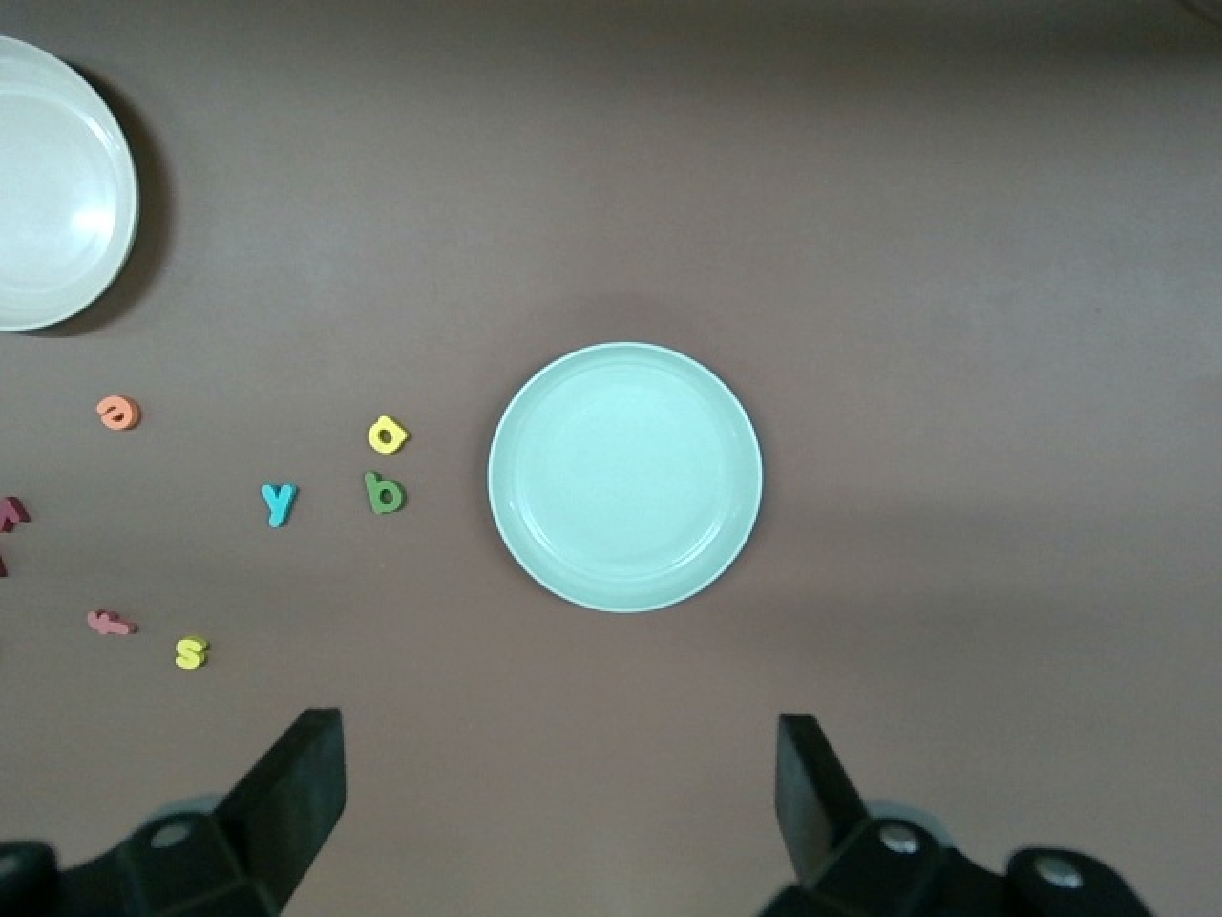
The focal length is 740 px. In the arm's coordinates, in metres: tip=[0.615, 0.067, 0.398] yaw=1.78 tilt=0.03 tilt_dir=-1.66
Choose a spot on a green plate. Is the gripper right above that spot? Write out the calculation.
Green plate: at (625, 476)
Where the gripper would land: (609, 484)
Gap right in the image ≈ 0.011 m
Gap up in the image ≈ 0.006 m
Image right, in the arm's axes = (cos(yaw), sin(yaw)) = (cos(1.78), sin(1.78)) = (-0.208, 0.978)
Image up, in the arm's axes = (-sin(yaw), cos(yaw)) = (-0.978, -0.208)
Move = gap right × image right + gap up × image up = 0.011 × (-0.208, 0.978) + 0.006 × (-0.978, -0.208) = (-0.008, 0.010) m
Target = tip + move = (0.615, 0.067) + (-0.008, 0.010) = (0.607, 0.077) m
Distance to move = √((-0.008)² + 0.010²) = 0.013 m
Lined up (within 0.02 m)? 0.013 < 0.02, so yes
